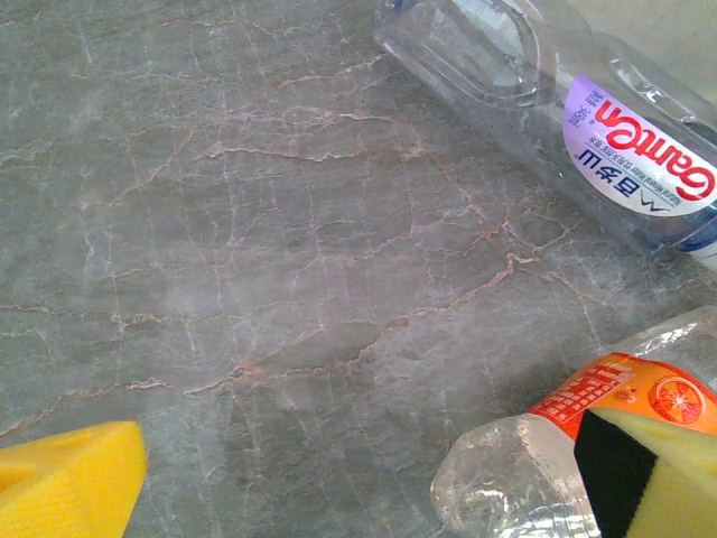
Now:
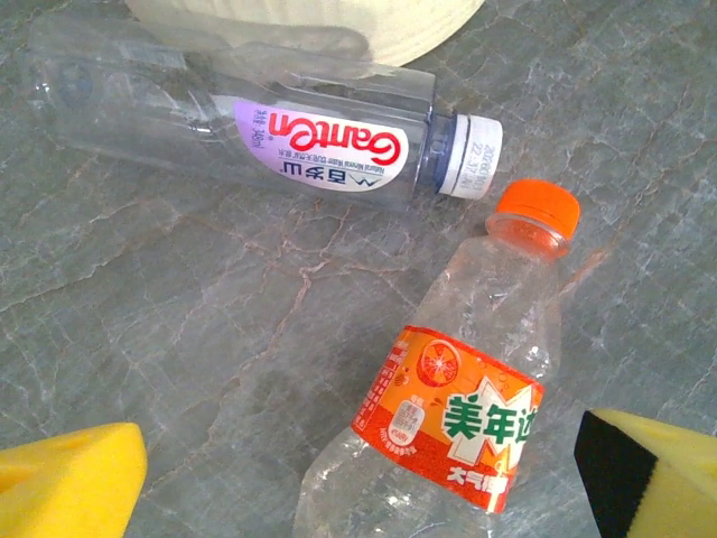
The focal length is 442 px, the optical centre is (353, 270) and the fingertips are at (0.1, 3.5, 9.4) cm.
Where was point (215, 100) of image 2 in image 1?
[559, 64]
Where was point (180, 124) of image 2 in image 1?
[507, 69]
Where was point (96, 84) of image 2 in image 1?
out of view
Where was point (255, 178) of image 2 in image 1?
[531, 151]
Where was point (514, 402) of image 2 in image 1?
out of view
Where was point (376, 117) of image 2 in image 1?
[705, 152]
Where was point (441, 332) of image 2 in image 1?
[688, 374]
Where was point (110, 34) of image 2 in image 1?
out of view
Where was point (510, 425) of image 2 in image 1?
out of view
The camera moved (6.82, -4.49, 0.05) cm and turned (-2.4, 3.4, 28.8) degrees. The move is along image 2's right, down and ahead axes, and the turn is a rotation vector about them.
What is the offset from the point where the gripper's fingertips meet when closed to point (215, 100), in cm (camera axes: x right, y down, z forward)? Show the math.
Match in image 1: (559, 64)
Lens distortion: small
Corrected for the turn = (559, 64) rotated by (2.4, -3.4, -28.8) degrees = (405, -23)
Parallax in x = 405 - 215 = 190 px
Pixels from centre = 405 - 353 = 52 px
Depth = (focal length × move right - pixels from centre × move ahead) / parallax = (442 × 6.82 - 52 × 0.05) / 190 = (3014.44 - 2.6) / 190 = 3011.84 / 190 = 15.9 cm
Right of the camera = (x - centre x) × depth / focal length = (215 - 353) × 15.9 / 442 = -5.0 cm
Down from the camera = (y - centre y) × depth / focal length = (100 - 270) × 15.9 / 442 = -6.1 cm
Offset = (right, down, depth) - fingertips = (-5.0, -6.1, 15.9) - (0.1, 3.5, 9.4) = (-5.1, -9.6, 6.5) cm
Would the fingertips close on that exact spot? no
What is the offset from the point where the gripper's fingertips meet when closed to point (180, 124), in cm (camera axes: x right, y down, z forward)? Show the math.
Match in image 1: (507, 69)
Lens distortion: small
Corrected for the turn = (507, 69) rotated by (2.4, -3.4, -28.8) degrees = (362, 5)
Parallax in x = 362 - 180 = 182 px
Pixels from centre = 362 - 353 = 9 px
Depth = (focal length × move right - pixels from centre × move ahead) / parallax = (442 × 6.82 - 9 × 0.05) / 182 = (3014.44 - 0.45) / 182 = 3013.99 / 182 = 16.6 cm
Right of the camera = (x - centre x) × depth / focal length = (180 - 353) × 16.6 / 442 = -6.5 cm
Down from the camera = (y - centre y) × depth / focal length = (124 - 270) × 16.6 / 442 = -5.5 cm
Offset = (right, down, depth) - fingertips = (-6.5, -5.5, 16.6) - (0.1, 3.5, 9.4) = (-6.6, -9.0, 7.2) cm
Would the fingertips close on that exact spot? no
